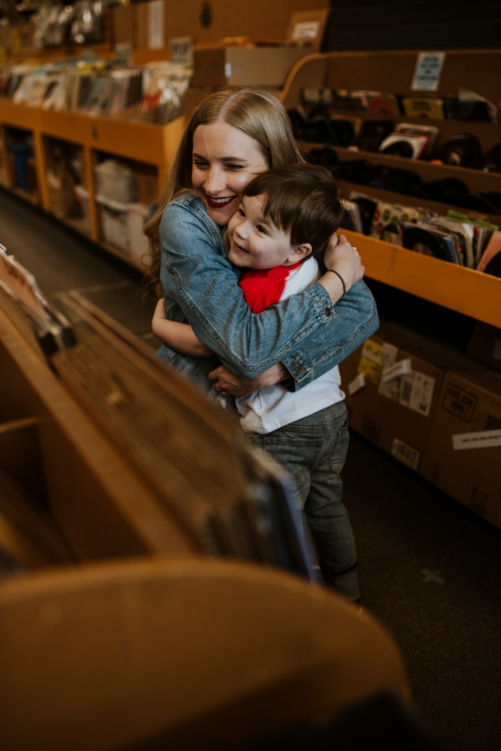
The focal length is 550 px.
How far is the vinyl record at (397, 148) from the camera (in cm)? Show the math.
Endpoints: (378, 148), (412, 155)
True size ≈ 14.0 cm
Size in the image = √((412 − 378)² + (155 − 148)²) = 35 px
Depth = focal length × true size / size in the image = 550 × 14.0 / 35 = 220.0 cm
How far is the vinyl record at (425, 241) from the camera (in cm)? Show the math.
Endpoints: (402, 233), (455, 250)
True size ≈ 17.5 cm
Size in the image = √((455 − 402)² + (250 − 233)²) = 56 px
Depth = focal length × true size / size in the image = 550 × 17.5 / 56 = 171.9 cm
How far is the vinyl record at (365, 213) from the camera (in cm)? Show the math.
Endpoints: (356, 196), (369, 234)
True size ≈ 14.6 cm
Size in the image = √((369 − 356)² + (234 − 196)²) = 40 px
Depth = focal length × true size / size in the image = 550 × 14.6 / 40 = 200.8 cm
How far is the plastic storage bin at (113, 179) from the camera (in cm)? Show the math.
Endpoints: (115, 160), (115, 202)
True size ≈ 28.7 cm
Size in the image = 202 − 160 = 42 px
Depth = focal length × true size / size in the image = 550 × 28.7 / 42 = 375.8 cm
